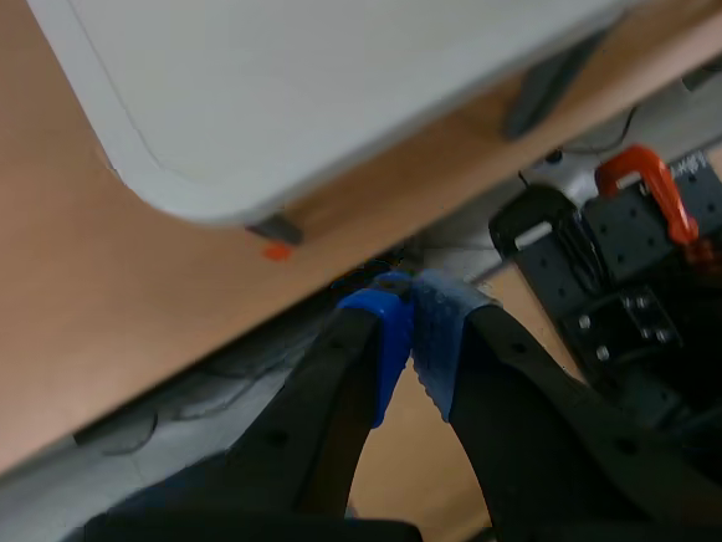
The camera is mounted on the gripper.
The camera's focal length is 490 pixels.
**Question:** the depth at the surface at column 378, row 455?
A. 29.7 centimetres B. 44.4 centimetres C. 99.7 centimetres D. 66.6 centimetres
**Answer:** B

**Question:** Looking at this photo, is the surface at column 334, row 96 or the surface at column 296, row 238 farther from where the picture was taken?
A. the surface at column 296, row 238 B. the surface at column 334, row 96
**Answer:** A

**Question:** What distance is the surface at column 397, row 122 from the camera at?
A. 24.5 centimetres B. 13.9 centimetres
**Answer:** A

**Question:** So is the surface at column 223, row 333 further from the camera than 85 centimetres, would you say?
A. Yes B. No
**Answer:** B

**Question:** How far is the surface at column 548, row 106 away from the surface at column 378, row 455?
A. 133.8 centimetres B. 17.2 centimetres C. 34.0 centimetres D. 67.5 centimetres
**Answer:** C

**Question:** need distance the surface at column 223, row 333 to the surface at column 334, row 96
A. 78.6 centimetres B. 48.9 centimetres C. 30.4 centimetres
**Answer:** C

